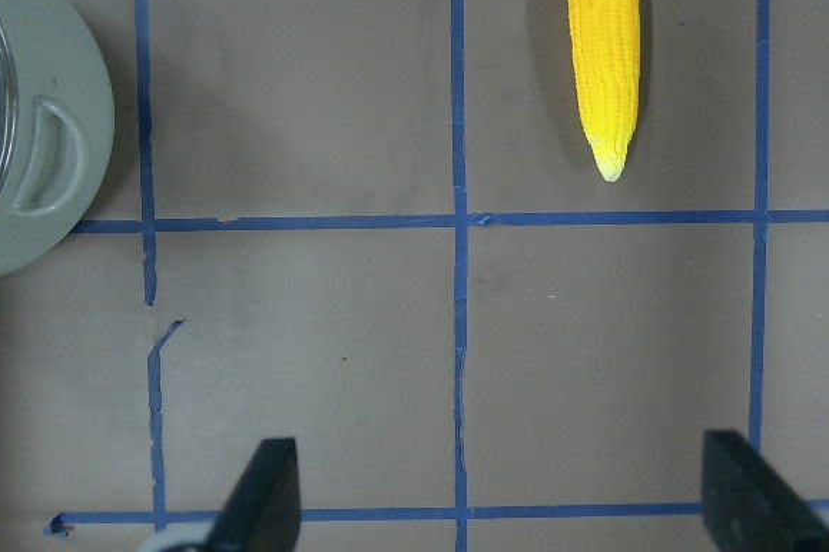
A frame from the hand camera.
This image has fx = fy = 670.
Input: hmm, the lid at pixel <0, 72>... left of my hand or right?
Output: left
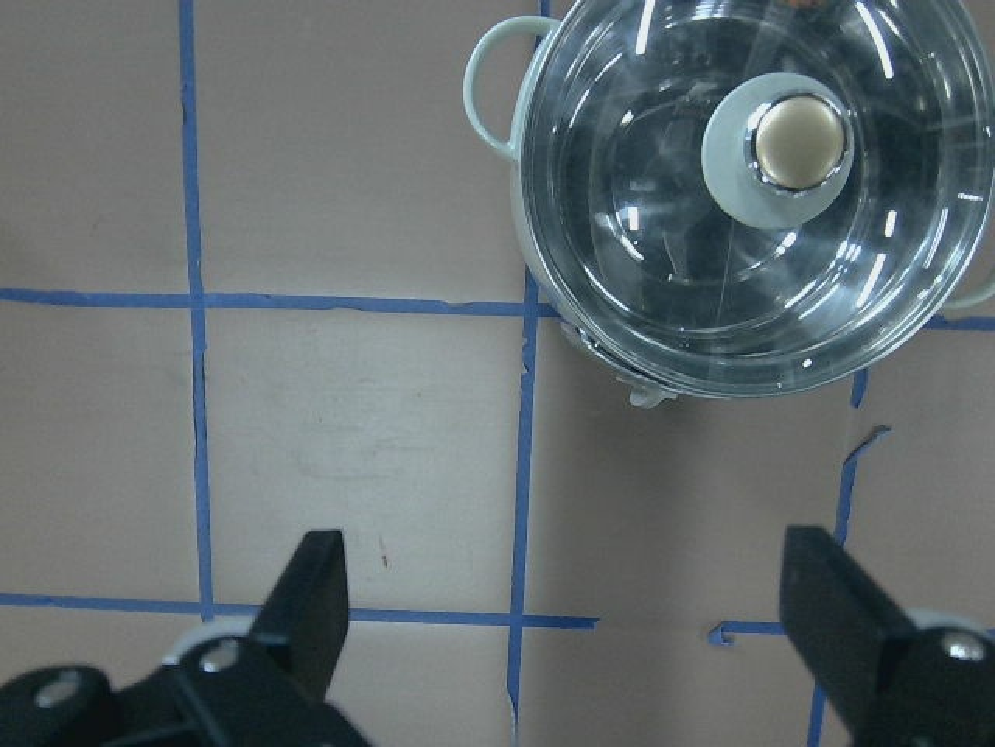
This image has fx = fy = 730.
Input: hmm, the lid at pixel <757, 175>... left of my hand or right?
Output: right
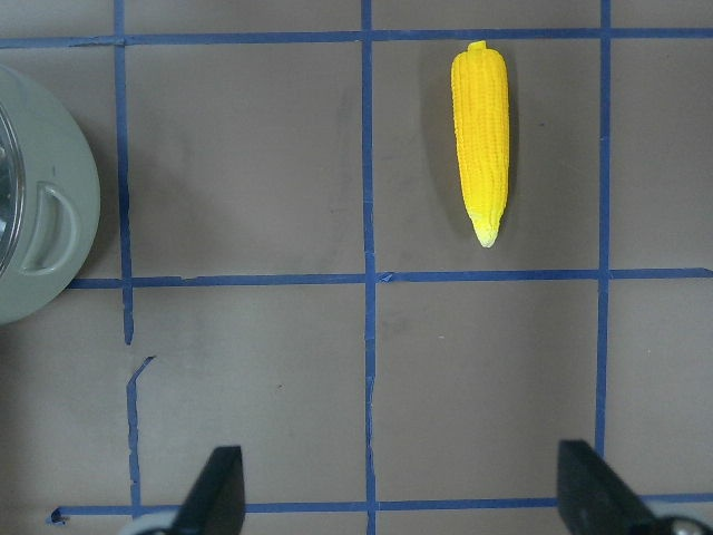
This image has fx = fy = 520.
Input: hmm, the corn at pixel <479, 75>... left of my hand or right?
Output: right
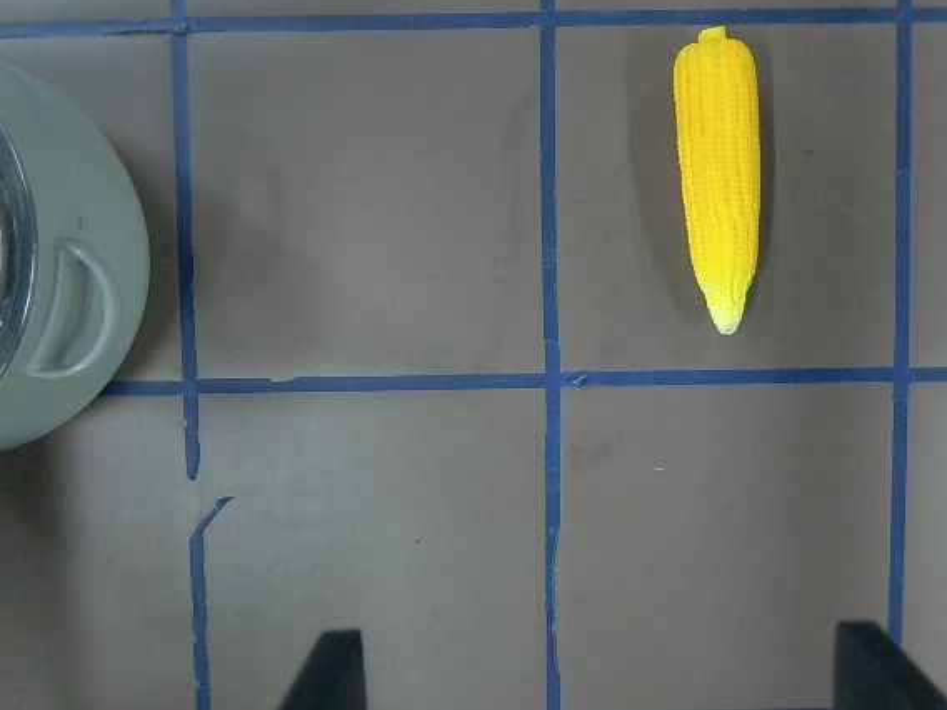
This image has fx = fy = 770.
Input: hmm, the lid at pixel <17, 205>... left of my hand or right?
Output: left
